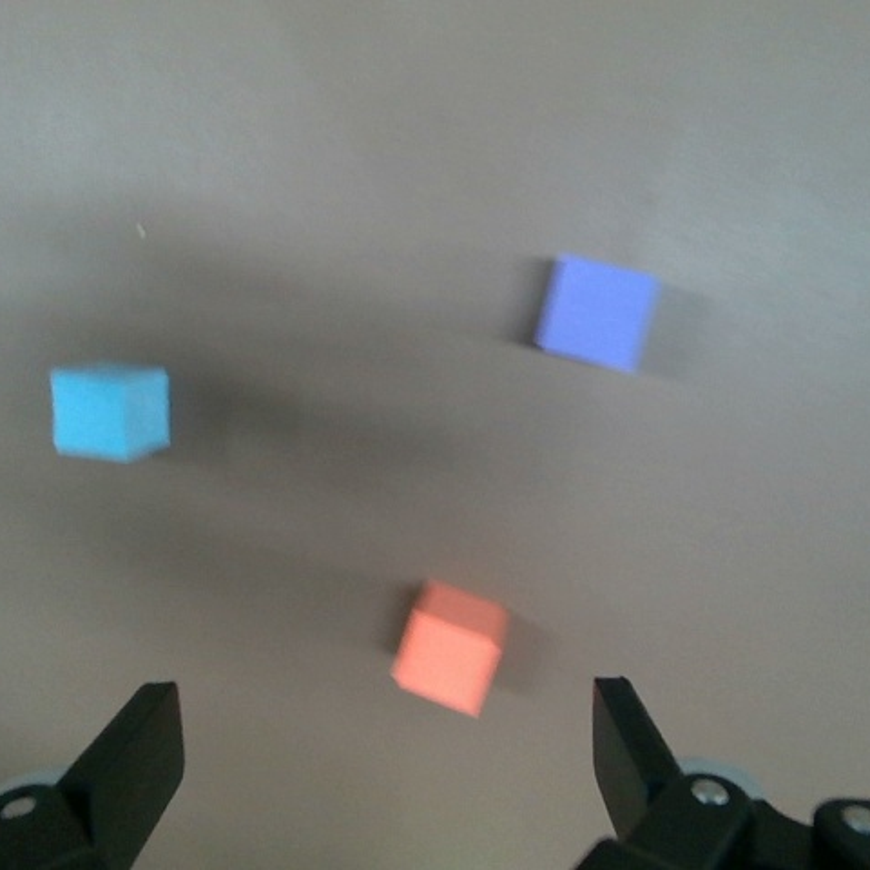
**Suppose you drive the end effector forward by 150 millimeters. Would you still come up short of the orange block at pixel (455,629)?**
Yes.

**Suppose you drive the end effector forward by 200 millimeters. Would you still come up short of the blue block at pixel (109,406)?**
Yes.

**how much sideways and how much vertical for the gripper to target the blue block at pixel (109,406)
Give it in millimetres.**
224 millimeters left and 42 millimeters up.

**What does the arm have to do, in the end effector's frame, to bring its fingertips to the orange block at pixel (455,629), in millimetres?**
29 millimeters right, 117 millimeters down and 328 millimeters forward.

